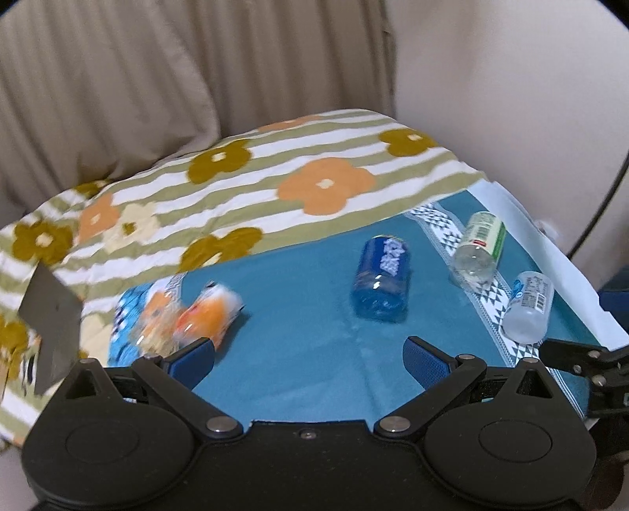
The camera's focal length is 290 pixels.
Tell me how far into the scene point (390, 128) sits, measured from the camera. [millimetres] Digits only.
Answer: 1057
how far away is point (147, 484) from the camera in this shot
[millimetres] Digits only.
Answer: 37
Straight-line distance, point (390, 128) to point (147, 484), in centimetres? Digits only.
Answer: 125.0
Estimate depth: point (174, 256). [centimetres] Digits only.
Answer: 76.9
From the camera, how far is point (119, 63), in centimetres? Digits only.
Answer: 79.5
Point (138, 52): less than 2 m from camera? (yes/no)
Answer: yes
